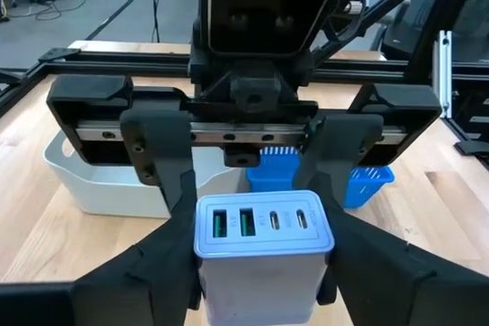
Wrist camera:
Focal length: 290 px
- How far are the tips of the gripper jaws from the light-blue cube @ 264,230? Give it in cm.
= 1.5
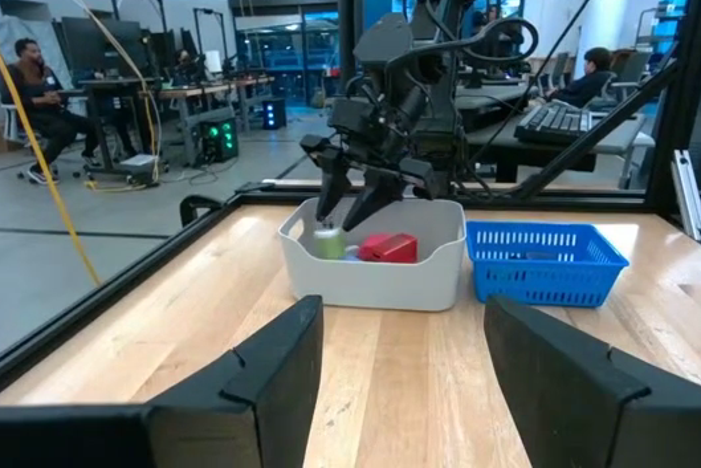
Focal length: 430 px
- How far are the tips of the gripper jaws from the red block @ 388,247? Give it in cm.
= 38.7
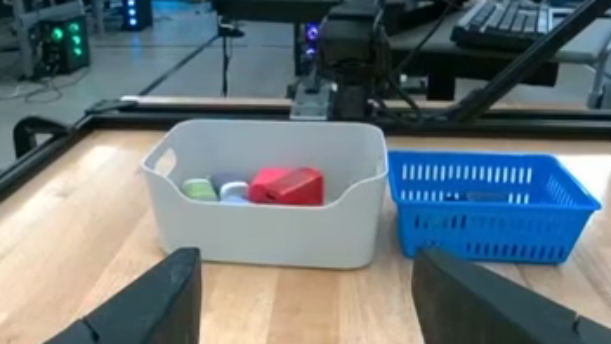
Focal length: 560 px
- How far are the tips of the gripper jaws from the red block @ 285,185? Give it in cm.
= 38.6
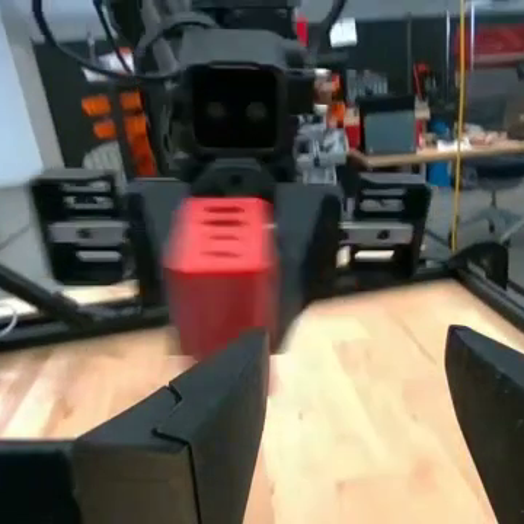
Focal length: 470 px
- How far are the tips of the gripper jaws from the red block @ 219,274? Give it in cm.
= 4.4
